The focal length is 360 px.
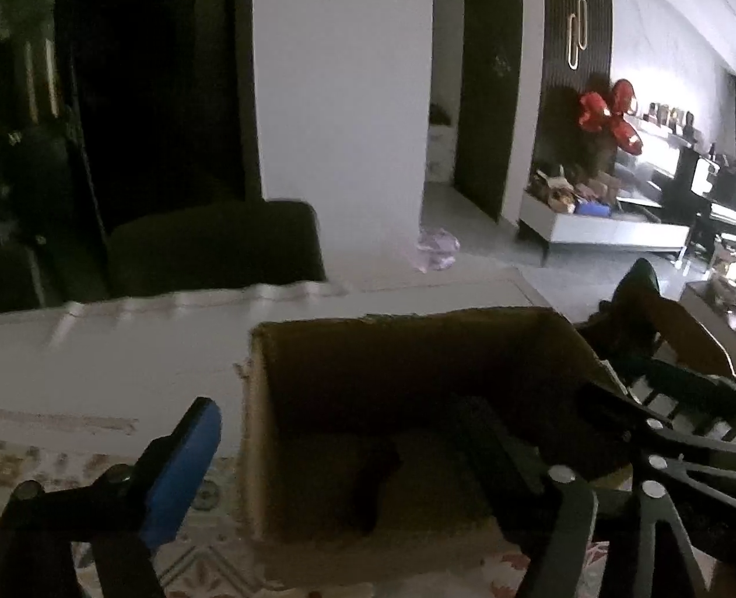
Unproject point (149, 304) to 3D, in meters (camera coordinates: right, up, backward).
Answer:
(-0.338, -0.008, -0.482)

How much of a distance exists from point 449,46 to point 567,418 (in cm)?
369.1

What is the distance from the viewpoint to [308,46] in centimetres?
92.6

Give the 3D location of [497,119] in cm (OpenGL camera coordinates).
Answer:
(104.1, 140.4, -244.0)

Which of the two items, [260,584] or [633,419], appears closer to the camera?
[633,419]

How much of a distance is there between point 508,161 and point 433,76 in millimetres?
1585

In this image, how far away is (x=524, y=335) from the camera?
268mm

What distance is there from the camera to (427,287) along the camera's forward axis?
1.823 ft

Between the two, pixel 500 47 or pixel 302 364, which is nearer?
pixel 302 364

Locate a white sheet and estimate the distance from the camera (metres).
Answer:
(81,366), 0.365 metres

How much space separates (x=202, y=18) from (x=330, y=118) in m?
0.632

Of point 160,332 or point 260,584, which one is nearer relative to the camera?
point 260,584

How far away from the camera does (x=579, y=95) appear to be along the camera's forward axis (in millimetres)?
1863

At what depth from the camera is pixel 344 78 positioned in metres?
1.019

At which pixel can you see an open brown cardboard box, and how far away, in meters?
[286, 436], 0.306 meters

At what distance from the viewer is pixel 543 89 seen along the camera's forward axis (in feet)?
6.047

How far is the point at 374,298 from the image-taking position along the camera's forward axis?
524mm

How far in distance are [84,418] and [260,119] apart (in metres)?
1.033

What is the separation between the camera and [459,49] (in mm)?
2692
